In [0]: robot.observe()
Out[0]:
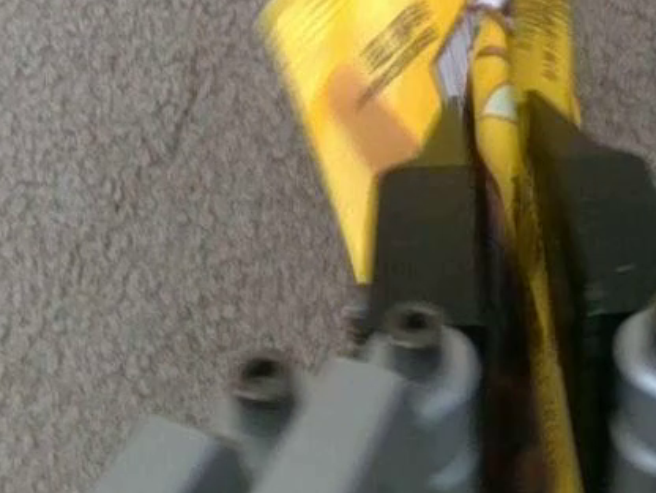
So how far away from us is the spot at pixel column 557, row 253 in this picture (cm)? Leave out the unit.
10.4
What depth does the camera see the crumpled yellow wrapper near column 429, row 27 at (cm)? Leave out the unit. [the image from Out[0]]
13.0
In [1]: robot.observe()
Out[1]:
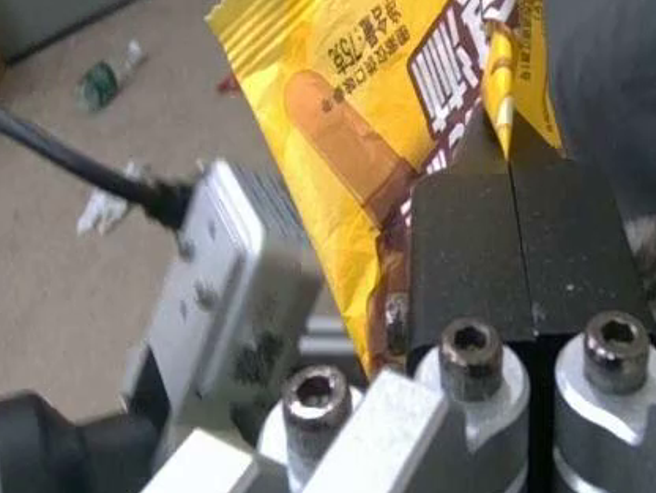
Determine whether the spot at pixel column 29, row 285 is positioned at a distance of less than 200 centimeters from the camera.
Yes.
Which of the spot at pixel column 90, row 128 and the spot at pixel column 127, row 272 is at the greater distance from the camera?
spot at pixel column 90, row 128
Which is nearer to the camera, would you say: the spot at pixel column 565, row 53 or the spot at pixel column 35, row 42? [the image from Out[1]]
spot at pixel column 565, row 53
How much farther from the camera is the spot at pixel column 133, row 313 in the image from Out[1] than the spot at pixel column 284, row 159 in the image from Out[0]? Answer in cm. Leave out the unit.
105.7
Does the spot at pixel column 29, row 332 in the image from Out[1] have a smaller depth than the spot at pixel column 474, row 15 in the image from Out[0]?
No.
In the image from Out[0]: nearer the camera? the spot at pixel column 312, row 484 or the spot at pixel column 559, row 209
spot at pixel column 312, row 484
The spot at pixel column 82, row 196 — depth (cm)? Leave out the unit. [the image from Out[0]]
17.6
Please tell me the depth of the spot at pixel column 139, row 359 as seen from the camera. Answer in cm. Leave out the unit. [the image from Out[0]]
16.8
